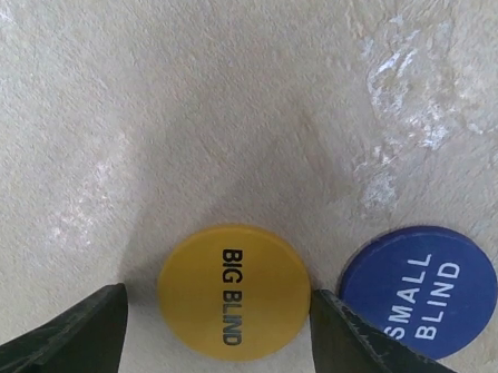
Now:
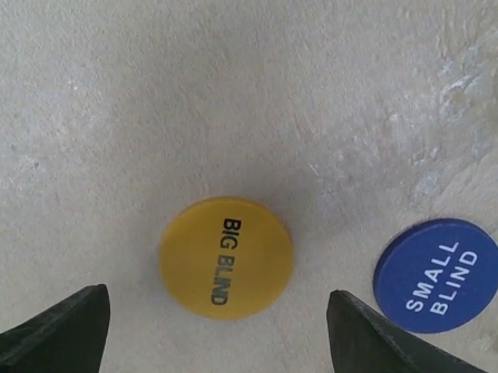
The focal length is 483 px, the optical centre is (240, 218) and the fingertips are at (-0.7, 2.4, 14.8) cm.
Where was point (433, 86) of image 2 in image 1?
[356, 74]
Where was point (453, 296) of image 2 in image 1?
[441, 317]
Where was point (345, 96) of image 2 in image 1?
[252, 104]
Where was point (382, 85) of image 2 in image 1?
[293, 83]
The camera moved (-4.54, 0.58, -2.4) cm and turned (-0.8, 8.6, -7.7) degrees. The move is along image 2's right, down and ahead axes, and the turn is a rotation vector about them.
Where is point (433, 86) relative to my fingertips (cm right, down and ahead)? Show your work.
Same point in image 1: (356, 74)
Lens distortion: small
Without the rotation = (356, 74) rotated by (0.8, -8.6, 7.7) degrees = (300, 82)
Disparity in x = 300 - 433 = -133 px
Pixels from centre = 300 - 240 = 60 px
Depth = (focal length × move right - pixels from centre × move ahead) / disparity = (483 × (-4.54) - 60 × (-2.4)) / (-133) = (-2192.82 - (-144)) / (-133) = -2048.82 / (-133) = 15.4 cm
Right of the camera = (x - centre x) × depth / focal length = (433 - 240) × 15.4 / 483 = 6.2 cm
Down from the camera = (y - centre y) × depth / focal length = (86 - 218) × 15.4 / 483 = -4.2 cm
Offset = (right, down, depth) - fingertips = (6.2, -4.2, 15.4) - (-0.7, 2.4, 14.8) = (6.9, -6.6, 0.6) cm
If I closed now, would that point be between the fingertips? no
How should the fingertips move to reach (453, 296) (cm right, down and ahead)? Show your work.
Same point in image 1: (441, 317)
Lens distortion: small
Without the rotation = (441, 317) rotated by (0.8, -8.6, 7.7) degrees = (347, 326)
Disparity in x = 347 - 453 = -106 px
Pixels from centre = 347 - 240 = 107 px
Depth = (focal length × move right - pixels from centre × move ahead) / disparity = (483 × (-4.54) - 107 × (-2.4)) / (-106) = (-2192.82 - (-256.8)) / (-106) = -1936.02 / (-106) = 18.3 cm
Right of the camera = (x - centre x) × depth / focal length = (453 - 240) × 18.3 / 483 = 8.1 cm
Down from the camera = (y - centre y) × depth / focal length = (296 - 218) × 18.3 / 483 = 3.0 cm
Offset = (right, down, depth) - fingertips = (8.1, 3.0, 18.3) - (-0.7, 2.4, 14.8) = (8.8, 0.6, 3.5) cm
If I closed now, would that point be between the fingertips? no
